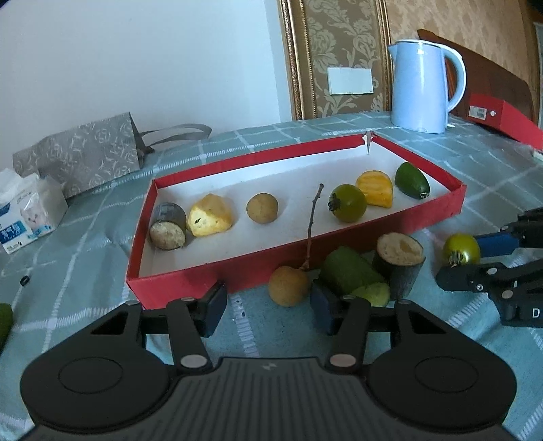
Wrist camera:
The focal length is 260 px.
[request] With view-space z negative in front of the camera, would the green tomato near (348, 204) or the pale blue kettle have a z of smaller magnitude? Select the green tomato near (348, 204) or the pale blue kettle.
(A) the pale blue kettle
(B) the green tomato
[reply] (B) the green tomato
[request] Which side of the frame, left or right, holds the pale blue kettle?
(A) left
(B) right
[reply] (B) right
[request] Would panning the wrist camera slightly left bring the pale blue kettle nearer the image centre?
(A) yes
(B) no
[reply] (B) no
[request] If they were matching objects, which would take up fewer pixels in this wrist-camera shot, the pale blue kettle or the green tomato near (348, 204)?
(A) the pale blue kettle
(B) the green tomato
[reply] (A) the pale blue kettle
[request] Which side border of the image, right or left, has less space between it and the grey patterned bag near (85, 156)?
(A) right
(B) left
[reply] (B) left
